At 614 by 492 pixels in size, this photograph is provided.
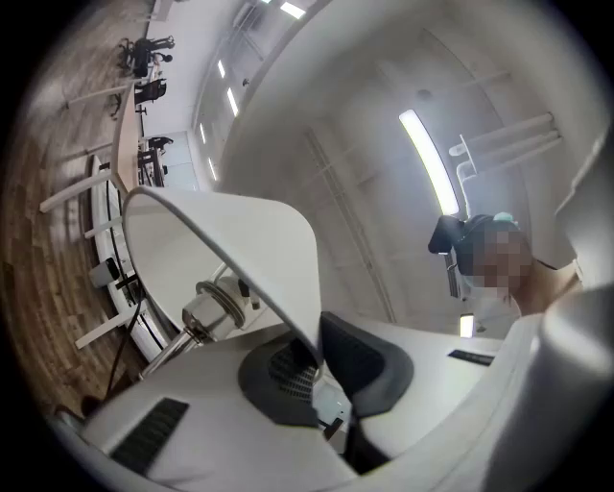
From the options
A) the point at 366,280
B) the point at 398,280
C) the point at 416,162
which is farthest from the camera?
the point at 366,280

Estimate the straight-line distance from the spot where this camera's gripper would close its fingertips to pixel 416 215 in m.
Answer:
2.242

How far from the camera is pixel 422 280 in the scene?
2.004 meters

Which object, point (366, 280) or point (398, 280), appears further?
point (366, 280)

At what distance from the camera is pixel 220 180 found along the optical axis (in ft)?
9.053

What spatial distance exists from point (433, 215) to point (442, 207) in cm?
57.7

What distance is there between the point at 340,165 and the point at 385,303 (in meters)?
2.732

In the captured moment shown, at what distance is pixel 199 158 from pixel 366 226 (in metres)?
8.361

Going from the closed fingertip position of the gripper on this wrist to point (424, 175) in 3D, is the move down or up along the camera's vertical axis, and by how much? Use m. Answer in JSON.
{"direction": "up", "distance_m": 0.933}

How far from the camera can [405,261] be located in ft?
6.922

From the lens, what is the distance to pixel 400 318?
8.355ft

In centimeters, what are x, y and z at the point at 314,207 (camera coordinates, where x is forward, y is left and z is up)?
(312.6, -6.7, 82.7)

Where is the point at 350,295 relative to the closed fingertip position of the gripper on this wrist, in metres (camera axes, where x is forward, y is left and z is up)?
(3.285, -0.966, -1.206)

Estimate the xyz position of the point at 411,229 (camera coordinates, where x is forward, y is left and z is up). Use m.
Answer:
(1.870, -1.462, 0.225)

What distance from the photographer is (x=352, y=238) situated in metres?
2.574

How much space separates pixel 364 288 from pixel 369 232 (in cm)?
135.8

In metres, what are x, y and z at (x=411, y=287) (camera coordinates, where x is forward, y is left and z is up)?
(2.192, -1.752, -0.760)

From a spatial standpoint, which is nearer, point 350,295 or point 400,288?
point 400,288

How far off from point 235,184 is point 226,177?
0.428m

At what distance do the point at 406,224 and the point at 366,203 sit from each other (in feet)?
2.305

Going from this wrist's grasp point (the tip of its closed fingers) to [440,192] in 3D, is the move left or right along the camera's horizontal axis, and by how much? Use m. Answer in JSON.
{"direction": "right", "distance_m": 1.222}

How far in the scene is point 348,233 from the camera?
2672 millimetres

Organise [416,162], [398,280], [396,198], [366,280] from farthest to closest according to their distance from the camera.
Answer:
[366,280] → [398,280] → [396,198] → [416,162]

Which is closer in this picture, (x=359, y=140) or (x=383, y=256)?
(x=359, y=140)

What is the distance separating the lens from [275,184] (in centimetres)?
365.9

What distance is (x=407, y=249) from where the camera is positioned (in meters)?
2.016

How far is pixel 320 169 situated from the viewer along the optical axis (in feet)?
8.037
